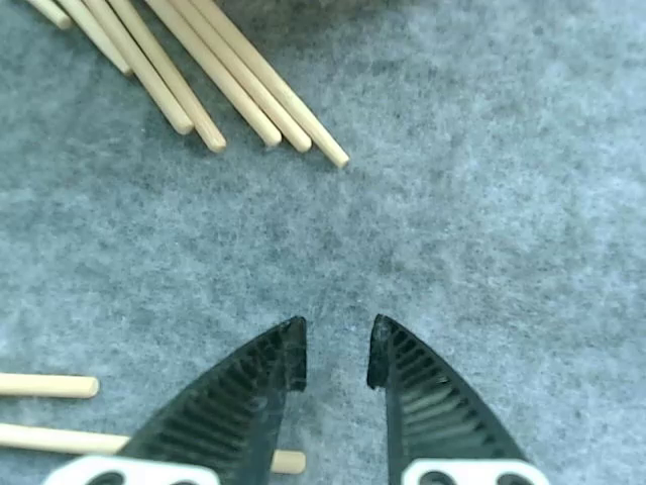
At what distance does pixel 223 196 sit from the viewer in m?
0.142

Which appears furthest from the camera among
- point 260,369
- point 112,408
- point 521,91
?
point 521,91

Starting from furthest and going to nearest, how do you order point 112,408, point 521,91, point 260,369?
point 521,91 > point 112,408 > point 260,369

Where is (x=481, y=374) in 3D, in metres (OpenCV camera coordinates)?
(0.045, 0.040, 0.138)

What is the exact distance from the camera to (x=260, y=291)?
0.452ft

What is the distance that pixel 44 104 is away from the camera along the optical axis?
0.143 m

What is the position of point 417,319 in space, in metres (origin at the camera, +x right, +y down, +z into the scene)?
(0.025, 0.023, 0.139)

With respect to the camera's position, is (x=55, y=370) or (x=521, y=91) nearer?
(x=55, y=370)

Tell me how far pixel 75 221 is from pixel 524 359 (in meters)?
0.142

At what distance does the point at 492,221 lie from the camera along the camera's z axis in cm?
14.3

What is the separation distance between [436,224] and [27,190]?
0.413 feet

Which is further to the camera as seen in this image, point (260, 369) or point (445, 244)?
point (445, 244)

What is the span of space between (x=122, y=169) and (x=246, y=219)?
0.041 metres

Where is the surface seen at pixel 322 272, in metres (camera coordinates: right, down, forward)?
(-0.004, 0.009, 0.139)

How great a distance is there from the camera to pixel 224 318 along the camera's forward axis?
136mm

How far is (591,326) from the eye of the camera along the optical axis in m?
0.140

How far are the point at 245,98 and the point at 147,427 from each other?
10.0 centimetres

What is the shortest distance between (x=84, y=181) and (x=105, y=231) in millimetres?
17

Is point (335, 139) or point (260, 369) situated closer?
point (260, 369)

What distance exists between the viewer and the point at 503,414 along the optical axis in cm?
13.7

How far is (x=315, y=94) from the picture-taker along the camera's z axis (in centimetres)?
14.8

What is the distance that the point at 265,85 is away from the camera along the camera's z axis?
0.144 meters
